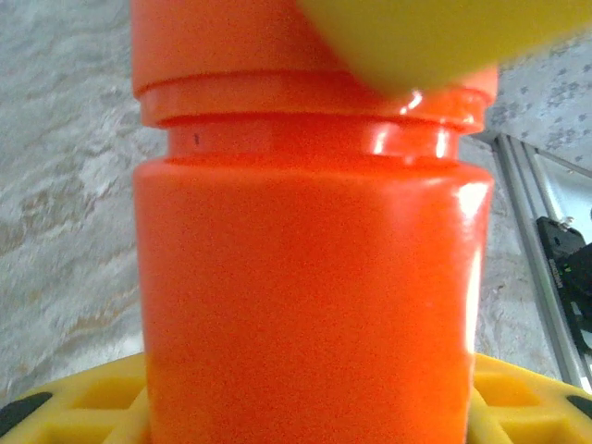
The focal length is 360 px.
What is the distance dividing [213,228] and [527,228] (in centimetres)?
55.2

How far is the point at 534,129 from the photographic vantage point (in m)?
0.645

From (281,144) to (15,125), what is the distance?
383 millimetres

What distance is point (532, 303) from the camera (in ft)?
1.320

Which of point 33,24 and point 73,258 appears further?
point 33,24

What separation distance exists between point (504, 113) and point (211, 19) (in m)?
0.718

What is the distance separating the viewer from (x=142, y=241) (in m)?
0.054

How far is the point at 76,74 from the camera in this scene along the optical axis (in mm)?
391

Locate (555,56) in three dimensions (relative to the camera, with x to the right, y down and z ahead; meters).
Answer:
(0.397, -0.258, 0.558)

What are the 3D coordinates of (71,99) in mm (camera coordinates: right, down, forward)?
(-233, -125, 366)

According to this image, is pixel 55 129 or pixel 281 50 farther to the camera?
pixel 55 129

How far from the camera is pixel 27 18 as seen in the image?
42.2 centimetres

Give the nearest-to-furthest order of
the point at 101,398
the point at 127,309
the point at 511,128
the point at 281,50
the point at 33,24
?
the point at 281,50
the point at 101,398
the point at 127,309
the point at 33,24
the point at 511,128

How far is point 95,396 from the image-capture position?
0.216 feet

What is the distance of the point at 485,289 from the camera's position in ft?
1.286

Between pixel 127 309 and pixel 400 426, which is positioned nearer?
pixel 400 426

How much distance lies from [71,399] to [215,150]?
5.0 centimetres

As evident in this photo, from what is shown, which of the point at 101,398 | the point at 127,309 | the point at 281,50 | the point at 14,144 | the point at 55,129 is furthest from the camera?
the point at 55,129

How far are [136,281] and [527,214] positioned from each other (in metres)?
0.516

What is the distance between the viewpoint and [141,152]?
35.4cm

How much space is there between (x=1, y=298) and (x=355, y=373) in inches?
10.98

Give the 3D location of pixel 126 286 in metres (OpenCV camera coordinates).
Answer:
(-0.129, 0.047, 0.268)

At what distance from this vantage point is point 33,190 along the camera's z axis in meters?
0.292
